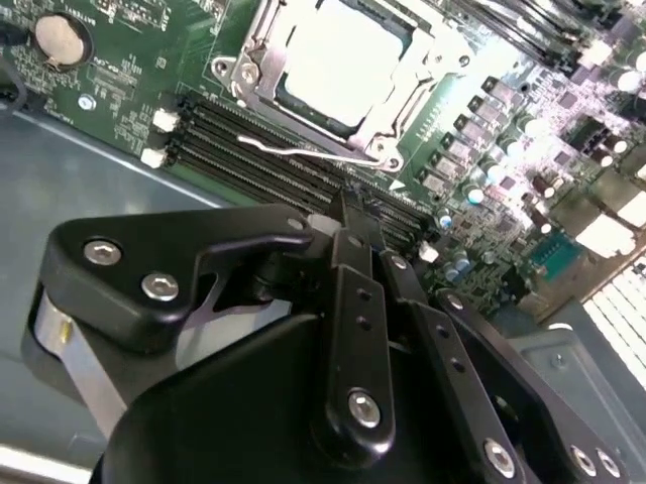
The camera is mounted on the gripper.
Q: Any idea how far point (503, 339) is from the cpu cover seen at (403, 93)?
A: Just about 119 mm.
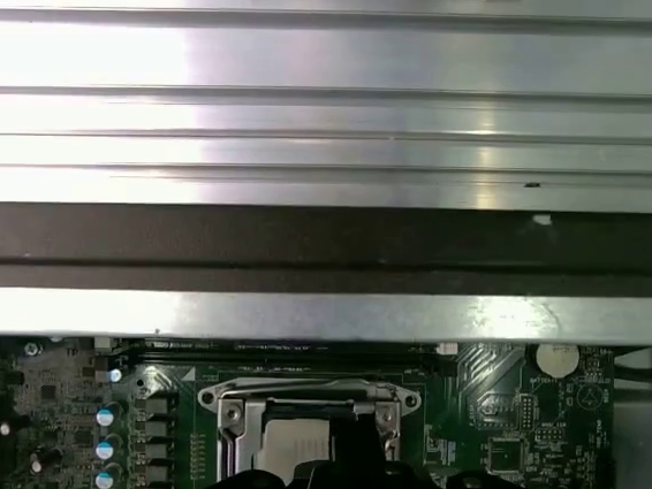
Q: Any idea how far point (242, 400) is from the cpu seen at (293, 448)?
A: Just about 31 mm.
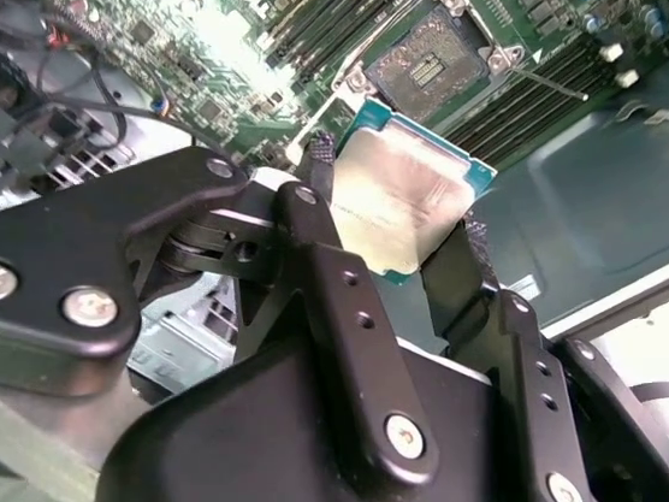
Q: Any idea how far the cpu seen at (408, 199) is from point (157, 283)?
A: Just about 76 mm.
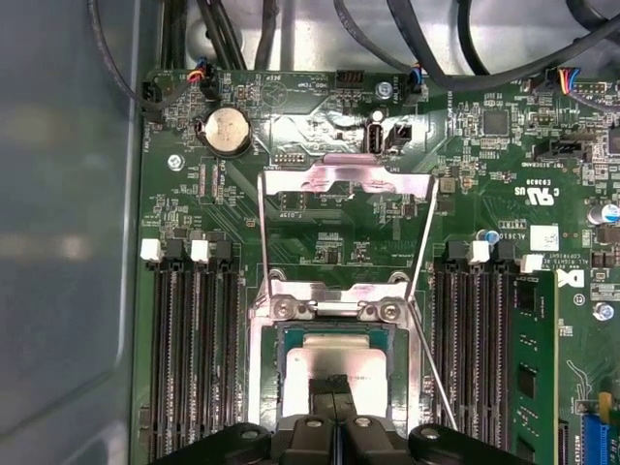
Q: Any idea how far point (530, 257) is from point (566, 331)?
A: Just about 49 mm.
